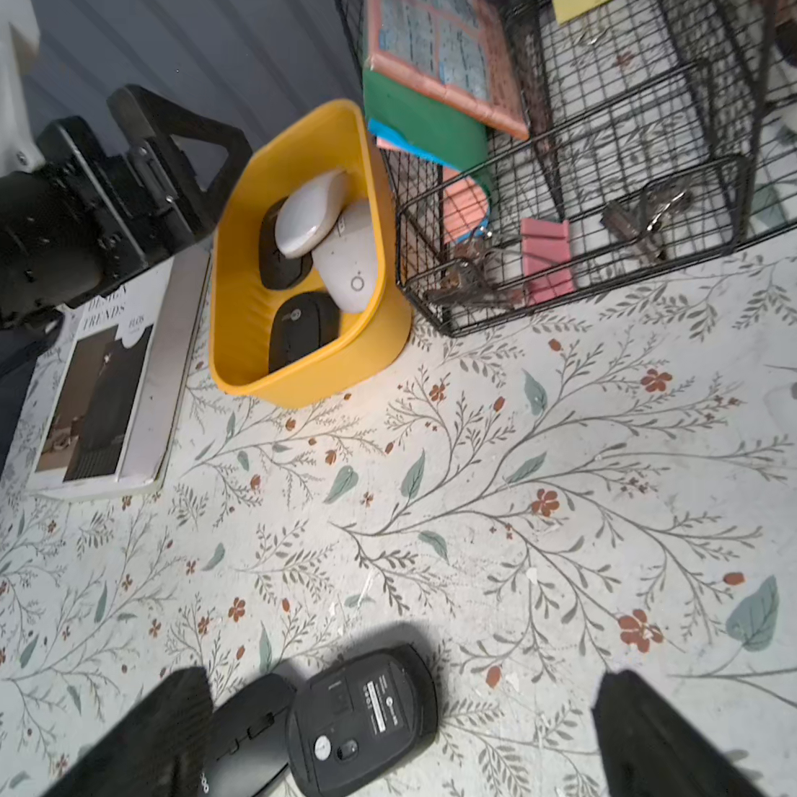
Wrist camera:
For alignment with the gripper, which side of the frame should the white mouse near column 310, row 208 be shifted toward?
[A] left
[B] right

B

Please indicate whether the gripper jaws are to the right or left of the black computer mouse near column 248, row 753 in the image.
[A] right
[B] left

A

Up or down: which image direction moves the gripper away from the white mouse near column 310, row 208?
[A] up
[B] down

B

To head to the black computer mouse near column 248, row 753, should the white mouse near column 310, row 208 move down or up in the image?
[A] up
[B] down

B

